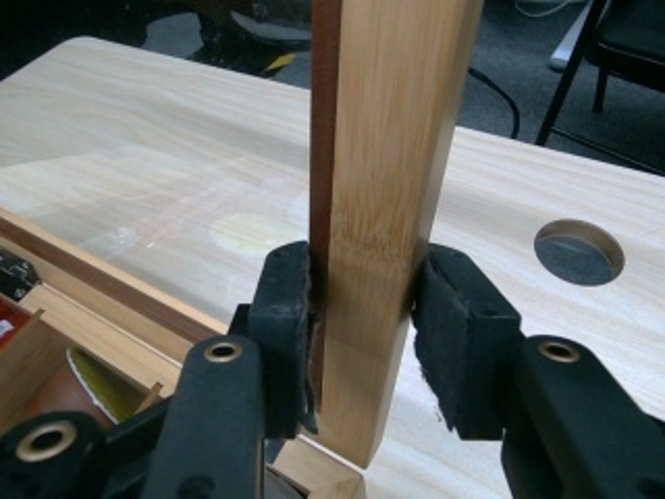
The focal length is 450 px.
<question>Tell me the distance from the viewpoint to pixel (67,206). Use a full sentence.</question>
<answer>Along the camera's viewing axis, pixel (67,206) is 33.4 centimetres out.</answer>
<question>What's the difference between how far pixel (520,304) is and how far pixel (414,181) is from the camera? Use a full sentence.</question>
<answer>The extra depth of pixel (520,304) over pixel (414,181) is 18.8 centimetres.</answer>
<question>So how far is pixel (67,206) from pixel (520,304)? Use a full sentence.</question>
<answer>The distance from pixel (67,206) to pixel (520,304) is 32.1 centimetres.</answer>
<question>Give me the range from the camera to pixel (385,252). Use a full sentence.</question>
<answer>The z-distance from the camera to pixel (385,252) is 7.7 centimetres.</answer>
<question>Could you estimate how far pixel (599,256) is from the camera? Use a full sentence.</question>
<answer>The picture puts pixel (599,256) at a depth of 27.8 centimetres.</answer>
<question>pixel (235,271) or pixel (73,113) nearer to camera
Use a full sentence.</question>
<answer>Out of pixel (235,271) and pixel (73,113), closest to the camera is pixel (235,271).</answer>
